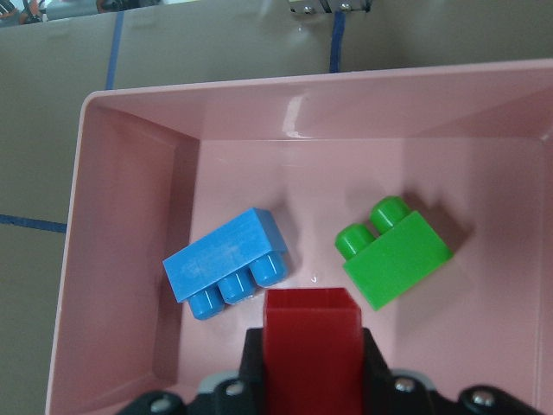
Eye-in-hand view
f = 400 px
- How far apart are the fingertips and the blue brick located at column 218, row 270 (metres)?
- 0.168 m
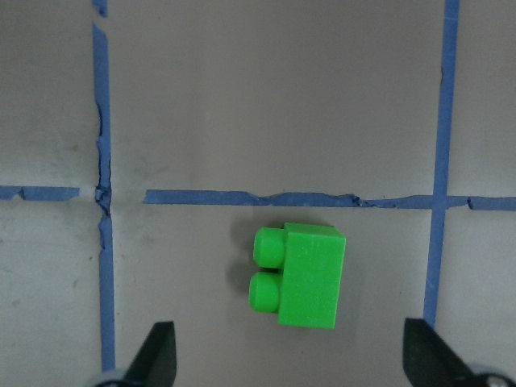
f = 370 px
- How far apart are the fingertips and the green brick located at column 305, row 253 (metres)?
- 0.085 m
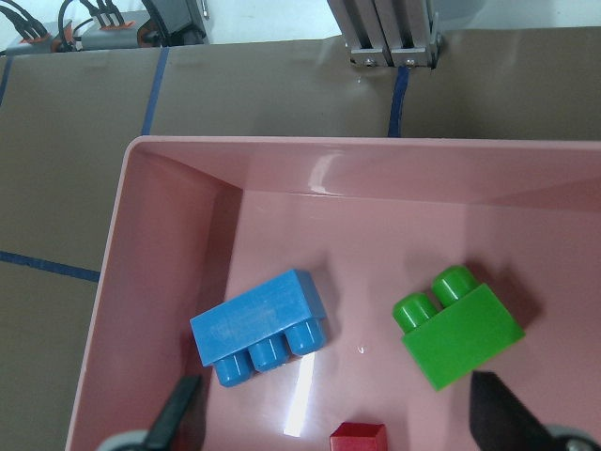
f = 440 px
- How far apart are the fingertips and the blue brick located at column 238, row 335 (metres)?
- 0.171 m
